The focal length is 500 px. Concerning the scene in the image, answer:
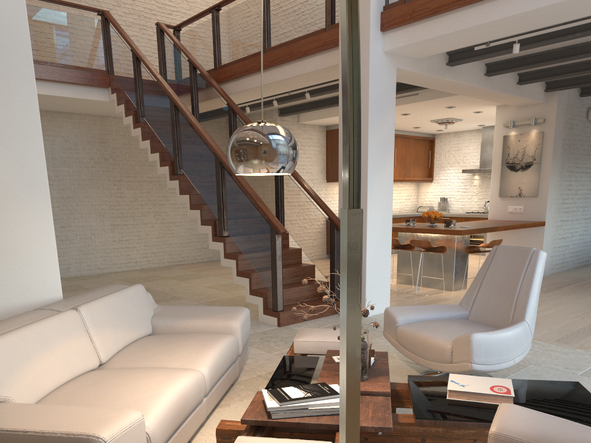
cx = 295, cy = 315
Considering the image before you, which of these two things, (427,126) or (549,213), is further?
(427,126)

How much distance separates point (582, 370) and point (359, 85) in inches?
168

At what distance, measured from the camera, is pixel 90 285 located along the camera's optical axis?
8.28 m

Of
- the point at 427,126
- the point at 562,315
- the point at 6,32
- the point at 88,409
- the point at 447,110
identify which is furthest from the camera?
the point at 427,126

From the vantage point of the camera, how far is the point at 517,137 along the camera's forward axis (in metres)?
8.28

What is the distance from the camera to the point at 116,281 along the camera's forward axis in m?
8.70

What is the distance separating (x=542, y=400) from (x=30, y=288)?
3.28 m

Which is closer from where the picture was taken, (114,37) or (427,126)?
(114,37)

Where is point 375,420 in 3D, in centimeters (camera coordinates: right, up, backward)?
(37, -49, -231)

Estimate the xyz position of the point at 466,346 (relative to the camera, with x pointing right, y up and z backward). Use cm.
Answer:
(108, -20, -320)

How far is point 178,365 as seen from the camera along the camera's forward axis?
3081mm

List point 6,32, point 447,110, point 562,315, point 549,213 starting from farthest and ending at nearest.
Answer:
point 447,110 → point 549,213 → point 562,315 → point 6,32

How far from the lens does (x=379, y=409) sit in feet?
7.99

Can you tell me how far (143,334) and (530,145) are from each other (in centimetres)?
724

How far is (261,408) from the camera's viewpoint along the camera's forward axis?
2.47 metres

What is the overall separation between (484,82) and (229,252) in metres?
4.09

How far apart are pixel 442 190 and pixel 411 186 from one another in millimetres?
809

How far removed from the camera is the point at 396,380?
3.86 metres

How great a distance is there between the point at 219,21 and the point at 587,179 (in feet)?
22.4

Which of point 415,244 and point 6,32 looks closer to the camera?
point 6,32

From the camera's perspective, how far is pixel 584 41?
5686 mm

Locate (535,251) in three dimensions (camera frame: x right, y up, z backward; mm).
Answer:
(1733, 459, -3637)

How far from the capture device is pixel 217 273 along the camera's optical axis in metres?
9.36
